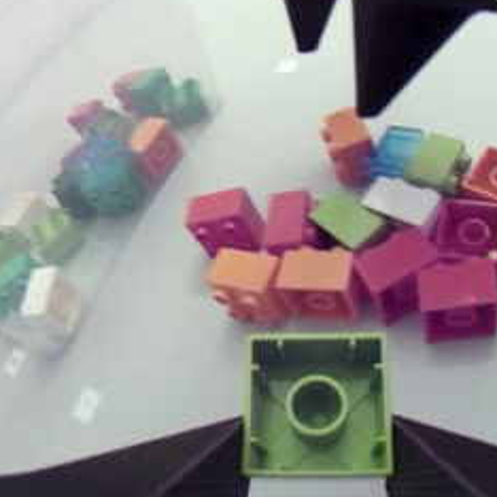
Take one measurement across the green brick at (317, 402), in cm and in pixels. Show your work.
Physical size ≈ 3.0 cm
Edges: (317, 336), (317, 476)
Size in the image = 476 - 336 = 140 px
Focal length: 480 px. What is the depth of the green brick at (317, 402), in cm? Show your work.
Depth = focal length * physical size / size in the image = 480 * 3.0 / 140 = 10.3 cm
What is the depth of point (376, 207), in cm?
21.0
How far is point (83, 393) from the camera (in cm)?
24.5
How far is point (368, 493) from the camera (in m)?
0.18
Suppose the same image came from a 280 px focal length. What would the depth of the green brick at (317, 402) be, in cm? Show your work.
Depth = focal length * physical size / size in the image = 280 * 3.0 / 140 = 6.0 cm
